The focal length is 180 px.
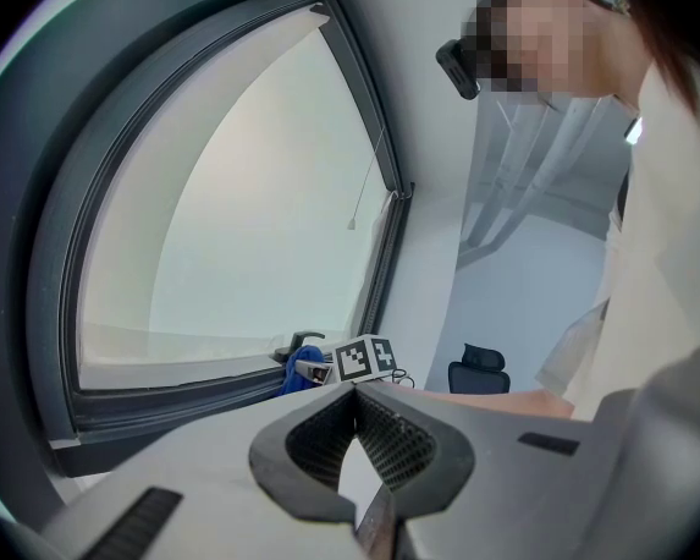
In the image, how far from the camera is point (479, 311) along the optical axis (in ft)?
4.890

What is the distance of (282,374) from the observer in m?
0.325

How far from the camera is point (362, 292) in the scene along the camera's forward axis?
756 millimetres

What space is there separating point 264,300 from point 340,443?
1.003 feet

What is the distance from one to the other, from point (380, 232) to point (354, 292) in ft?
0.953

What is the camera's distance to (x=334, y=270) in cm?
54.6

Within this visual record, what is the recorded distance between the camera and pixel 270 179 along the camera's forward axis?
0.287m

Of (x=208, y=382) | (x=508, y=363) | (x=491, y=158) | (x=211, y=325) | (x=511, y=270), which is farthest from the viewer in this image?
(x=511, y=270)

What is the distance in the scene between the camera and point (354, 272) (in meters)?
0.681

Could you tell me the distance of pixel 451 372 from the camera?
1.004m

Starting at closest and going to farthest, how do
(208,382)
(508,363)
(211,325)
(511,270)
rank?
(208,382) → (211,325) → (508,363) → (511,270)

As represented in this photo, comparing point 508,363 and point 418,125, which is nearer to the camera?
point 418,125

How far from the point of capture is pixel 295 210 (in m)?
0.358

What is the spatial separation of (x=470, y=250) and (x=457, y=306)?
1.953 feet

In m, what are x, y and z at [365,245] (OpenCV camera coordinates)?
(0.062, -0.138, 0.720)

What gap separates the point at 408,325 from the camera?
73.2cm

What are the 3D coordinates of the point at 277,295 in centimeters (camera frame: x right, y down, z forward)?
(-14.9, 3.1, 36.6)

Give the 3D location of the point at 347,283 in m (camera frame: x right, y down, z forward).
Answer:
(-0.009, 0.011, 0.647)

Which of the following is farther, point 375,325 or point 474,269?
point 474,269

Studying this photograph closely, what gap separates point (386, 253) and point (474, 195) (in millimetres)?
908

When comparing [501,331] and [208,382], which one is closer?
[208,382]

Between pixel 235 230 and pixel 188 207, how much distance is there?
7.8cm

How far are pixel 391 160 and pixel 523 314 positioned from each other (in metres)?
1.791
